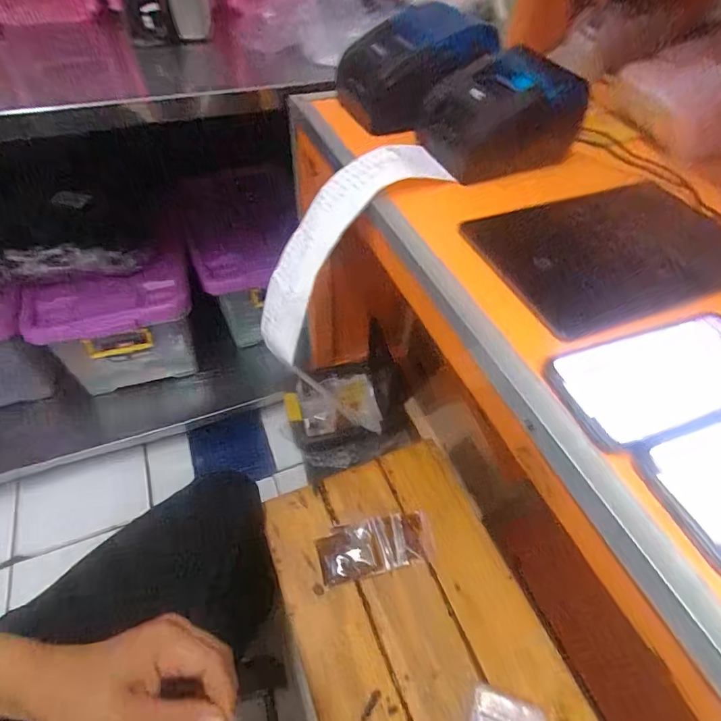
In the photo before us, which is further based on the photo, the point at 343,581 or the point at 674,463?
the point at 343,581

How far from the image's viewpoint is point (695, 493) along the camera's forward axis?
0.835 ft

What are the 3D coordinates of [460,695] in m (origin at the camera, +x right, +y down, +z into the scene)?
(0.113, 0.381, 0.499)

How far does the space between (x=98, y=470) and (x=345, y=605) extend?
2.773 ft

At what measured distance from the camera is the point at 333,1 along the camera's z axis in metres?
0.71

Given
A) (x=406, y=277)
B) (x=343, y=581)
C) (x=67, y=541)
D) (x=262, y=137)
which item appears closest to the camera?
(x=406, y=277)

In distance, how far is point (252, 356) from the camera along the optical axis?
1.30 metres

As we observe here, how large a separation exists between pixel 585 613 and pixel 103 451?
1.10 m

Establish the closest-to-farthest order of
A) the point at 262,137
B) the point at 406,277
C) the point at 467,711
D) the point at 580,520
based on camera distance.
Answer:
the point at 580,520, the point at 406,277, the point at 467,711, the point at 262,137

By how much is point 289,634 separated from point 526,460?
40.2cm

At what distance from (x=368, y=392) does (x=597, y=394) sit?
27.65 inches

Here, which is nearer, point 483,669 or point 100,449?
point 483,669

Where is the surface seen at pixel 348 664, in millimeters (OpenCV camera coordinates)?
(-15, 361, 521)

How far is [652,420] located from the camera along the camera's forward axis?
0.28 meters

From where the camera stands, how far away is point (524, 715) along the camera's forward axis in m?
0.48

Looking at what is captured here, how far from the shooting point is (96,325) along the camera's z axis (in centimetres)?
98.3

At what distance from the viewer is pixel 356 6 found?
2.394 ft

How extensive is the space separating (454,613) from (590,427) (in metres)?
0.38

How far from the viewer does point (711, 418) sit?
287 millimetres

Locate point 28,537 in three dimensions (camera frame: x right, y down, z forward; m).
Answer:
(-0.764, 0.405, 1.009)

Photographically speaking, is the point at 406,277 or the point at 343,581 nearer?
the point at 406,277

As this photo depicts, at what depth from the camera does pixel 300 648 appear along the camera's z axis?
53.4cm

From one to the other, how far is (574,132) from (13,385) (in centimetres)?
127.9
